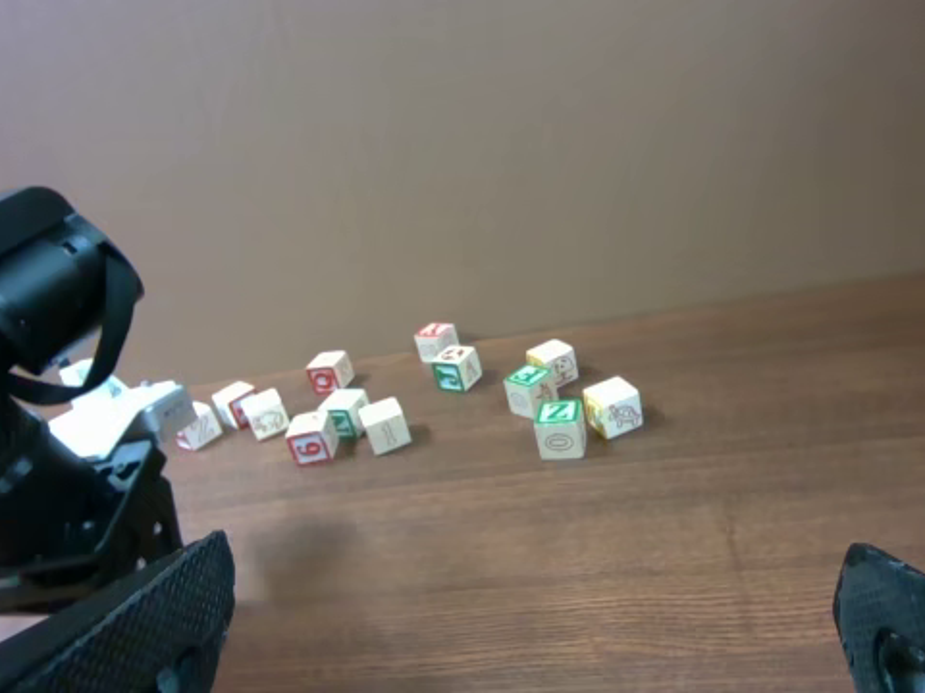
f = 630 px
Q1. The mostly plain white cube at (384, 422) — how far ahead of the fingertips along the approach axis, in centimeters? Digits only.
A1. 33.7

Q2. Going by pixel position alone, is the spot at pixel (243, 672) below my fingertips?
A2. yes

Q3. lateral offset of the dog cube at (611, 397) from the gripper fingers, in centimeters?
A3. 5.1 to the right

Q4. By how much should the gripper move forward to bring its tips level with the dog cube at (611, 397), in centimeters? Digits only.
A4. 31.3

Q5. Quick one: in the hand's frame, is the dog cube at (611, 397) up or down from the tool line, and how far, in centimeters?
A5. 14.5 down

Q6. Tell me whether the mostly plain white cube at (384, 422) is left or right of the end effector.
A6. left

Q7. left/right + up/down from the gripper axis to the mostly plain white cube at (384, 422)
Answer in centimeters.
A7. 11.7 to the left / 18.1 down

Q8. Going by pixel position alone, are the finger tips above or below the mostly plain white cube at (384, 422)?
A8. below

